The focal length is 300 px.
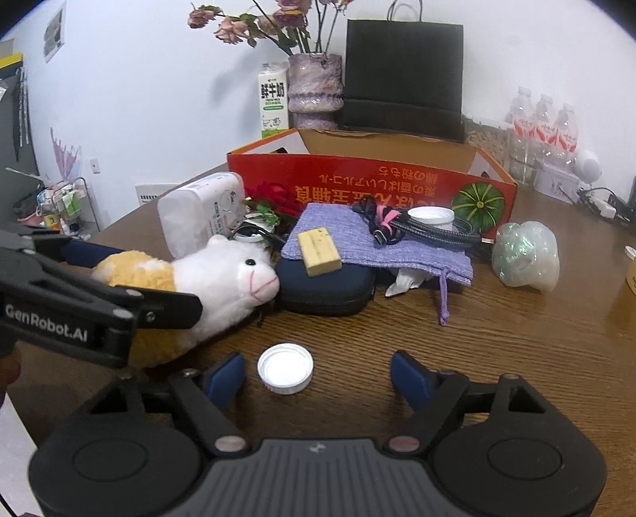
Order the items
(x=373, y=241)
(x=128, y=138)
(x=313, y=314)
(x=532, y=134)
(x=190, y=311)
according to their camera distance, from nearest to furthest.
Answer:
(x=190, y=311) → (x=313, y=314) → (x=373, y=241) → (x=532, y=134) → (x=128, y=138)

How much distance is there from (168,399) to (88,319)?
37 mm

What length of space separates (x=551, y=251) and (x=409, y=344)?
0.485 feet

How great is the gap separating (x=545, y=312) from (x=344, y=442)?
0.23 meters

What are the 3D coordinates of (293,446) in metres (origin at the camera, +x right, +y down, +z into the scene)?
(-0.005, 0.033, 0.055)

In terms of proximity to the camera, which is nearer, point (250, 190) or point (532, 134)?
point (250, 190)

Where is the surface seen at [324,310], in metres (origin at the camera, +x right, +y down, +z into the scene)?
(0.004, 0.015, 0.193)

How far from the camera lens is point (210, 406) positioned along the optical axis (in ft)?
0.23

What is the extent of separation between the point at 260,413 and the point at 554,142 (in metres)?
0.76

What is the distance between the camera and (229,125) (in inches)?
31.62

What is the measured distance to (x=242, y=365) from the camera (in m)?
0.14

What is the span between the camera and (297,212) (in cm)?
26.4

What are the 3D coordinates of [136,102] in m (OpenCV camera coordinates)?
(-0.737, -0.746, 0.851)

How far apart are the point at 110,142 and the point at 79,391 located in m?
1.42

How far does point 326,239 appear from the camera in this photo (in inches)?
7.61

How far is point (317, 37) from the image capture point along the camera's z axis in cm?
49.9

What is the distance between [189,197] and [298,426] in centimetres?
20.1

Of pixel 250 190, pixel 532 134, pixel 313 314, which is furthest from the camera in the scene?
pixel 532 134

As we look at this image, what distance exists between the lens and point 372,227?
237mm

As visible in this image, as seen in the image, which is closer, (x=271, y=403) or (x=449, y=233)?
(x=271, y=403)

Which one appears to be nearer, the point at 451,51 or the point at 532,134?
the point at 451,51

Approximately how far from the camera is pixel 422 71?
0.45m

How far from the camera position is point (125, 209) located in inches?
48.67
